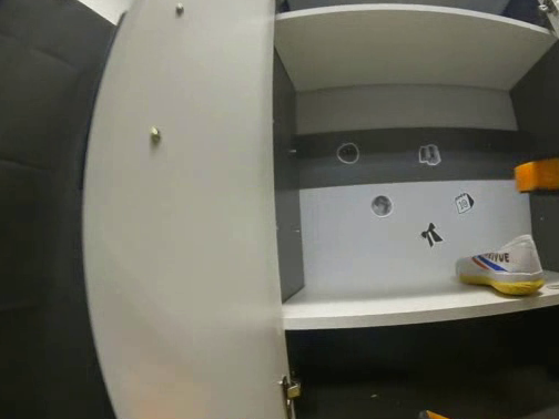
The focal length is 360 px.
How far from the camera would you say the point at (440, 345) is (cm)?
That's 57.6 centimetres.
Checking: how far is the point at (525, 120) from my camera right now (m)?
About 0.548 metres from the camera.
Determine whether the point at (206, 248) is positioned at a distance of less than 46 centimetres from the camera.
Yes
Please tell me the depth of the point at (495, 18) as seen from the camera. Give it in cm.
The point at (495, 18) sits about 38.9 centimetres away.
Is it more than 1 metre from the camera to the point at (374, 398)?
No
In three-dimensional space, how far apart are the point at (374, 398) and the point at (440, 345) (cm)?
It's about 19.0 centimetres.
